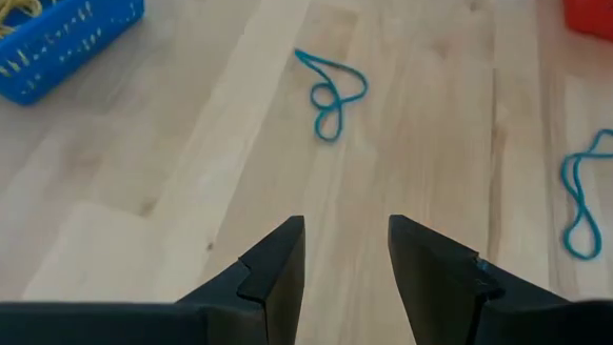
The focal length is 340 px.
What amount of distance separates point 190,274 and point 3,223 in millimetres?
120

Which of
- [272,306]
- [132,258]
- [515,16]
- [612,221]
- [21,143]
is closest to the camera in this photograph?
[272,306]

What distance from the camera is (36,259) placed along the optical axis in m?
0.208

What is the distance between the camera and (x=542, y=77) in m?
0.325

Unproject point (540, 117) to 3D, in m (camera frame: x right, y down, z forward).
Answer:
(0.213, -0.050, 0.303)

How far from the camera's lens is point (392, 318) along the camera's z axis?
215mm

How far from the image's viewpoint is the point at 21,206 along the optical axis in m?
0.220

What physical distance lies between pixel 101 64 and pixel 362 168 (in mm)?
222

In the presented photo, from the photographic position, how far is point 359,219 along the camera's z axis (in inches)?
9.52

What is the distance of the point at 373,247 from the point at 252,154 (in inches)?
4.34

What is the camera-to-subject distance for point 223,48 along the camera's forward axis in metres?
0.295

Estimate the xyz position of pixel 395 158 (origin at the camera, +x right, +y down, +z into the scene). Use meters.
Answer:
(0.070, -0.011, 0.267)

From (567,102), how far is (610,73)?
78 mm

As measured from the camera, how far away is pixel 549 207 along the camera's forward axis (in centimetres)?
26.3

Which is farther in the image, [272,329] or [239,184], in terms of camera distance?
[239,184]

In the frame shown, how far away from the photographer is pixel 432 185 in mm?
260

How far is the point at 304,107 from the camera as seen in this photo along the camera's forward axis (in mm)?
278

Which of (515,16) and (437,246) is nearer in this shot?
(437,246)

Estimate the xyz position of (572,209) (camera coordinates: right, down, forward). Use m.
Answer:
(0.213, 0.030, 0.265)

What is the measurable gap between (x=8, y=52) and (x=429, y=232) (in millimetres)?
260

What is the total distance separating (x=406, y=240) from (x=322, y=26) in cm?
27.9

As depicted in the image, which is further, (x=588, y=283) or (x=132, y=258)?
(x=588, y=283)

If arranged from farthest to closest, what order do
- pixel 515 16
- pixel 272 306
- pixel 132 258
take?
pixel 515 16 → pixel 132 258 → pixel 272 306
